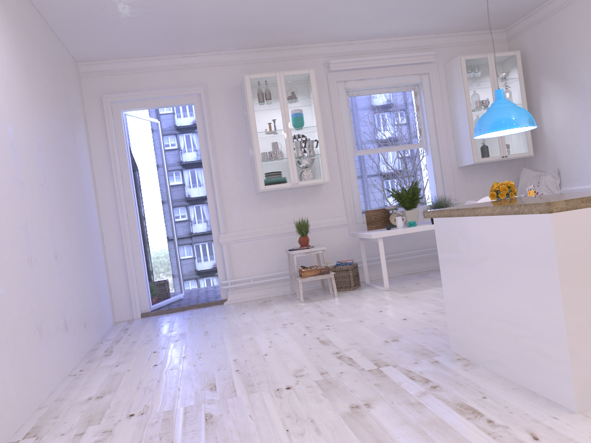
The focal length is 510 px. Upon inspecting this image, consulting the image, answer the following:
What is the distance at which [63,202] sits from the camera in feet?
14.1

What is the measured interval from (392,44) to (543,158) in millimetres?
2354

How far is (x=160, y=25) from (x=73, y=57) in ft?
3.96

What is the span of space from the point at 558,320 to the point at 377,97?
16.1 ft

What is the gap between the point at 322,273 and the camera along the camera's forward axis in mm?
5406

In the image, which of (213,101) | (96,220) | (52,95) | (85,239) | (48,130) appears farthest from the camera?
(213,101)

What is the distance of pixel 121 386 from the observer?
10.7 feet

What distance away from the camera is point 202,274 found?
925 cm

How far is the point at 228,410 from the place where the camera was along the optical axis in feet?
8.44

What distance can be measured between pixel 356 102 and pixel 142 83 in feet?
8.54

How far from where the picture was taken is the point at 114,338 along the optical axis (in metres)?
4.86

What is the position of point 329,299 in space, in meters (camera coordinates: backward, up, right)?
(-5.36, -0.81, 0.36)

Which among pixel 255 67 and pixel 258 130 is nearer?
pixel 258 130

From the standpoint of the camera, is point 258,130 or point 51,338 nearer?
point 51,338

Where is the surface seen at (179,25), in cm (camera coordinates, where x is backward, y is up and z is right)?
(-505, 193, -114)

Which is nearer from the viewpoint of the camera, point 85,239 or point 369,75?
point 85,239

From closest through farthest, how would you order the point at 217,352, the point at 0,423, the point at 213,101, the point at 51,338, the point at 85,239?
the point at 0,423
the point at 51,338
the point at 217,352
the point at 85,239
the point at 213,101

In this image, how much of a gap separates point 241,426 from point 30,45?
3350mm

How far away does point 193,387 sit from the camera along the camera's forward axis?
3031 mm

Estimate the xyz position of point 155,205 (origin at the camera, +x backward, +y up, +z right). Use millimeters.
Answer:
(-6530, 210, -1786)

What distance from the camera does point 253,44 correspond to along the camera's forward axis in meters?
5.90

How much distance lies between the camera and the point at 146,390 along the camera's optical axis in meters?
3.09

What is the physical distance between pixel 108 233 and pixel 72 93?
155cm
